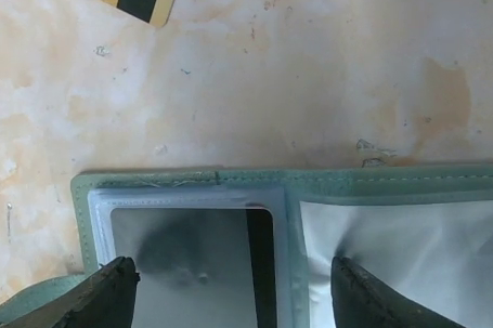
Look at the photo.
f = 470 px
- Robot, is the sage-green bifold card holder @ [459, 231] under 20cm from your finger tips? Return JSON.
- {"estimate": true}
